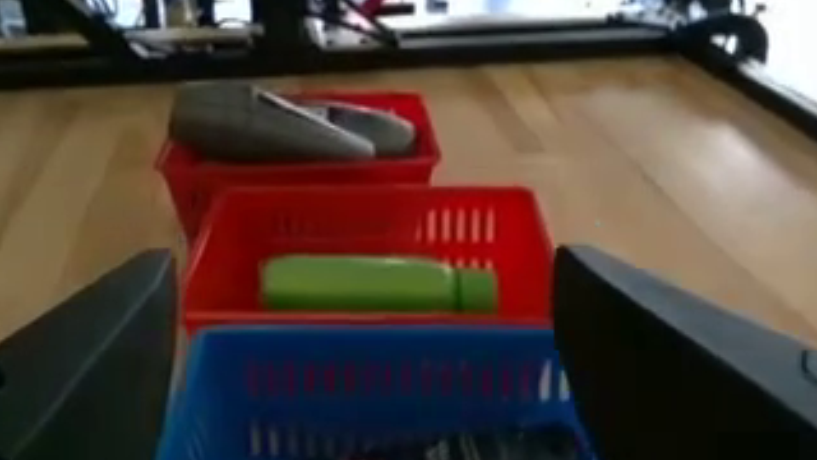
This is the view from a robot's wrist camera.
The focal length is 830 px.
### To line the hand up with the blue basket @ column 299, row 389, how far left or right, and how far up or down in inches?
Left: 0.5 inches, then down: 5.2 inches.

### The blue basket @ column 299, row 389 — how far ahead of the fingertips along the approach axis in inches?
Around 6.3 inches.

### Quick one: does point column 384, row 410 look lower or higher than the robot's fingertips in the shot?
Lower.

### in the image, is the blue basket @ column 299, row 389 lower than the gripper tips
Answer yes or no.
Yes.

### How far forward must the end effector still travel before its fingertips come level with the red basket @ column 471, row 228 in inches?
Around 10.6 inches.

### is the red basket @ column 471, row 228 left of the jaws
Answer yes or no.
No.

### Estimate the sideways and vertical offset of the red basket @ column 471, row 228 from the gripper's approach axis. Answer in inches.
Right: 2.8 inches, then down: 4.7 inches.

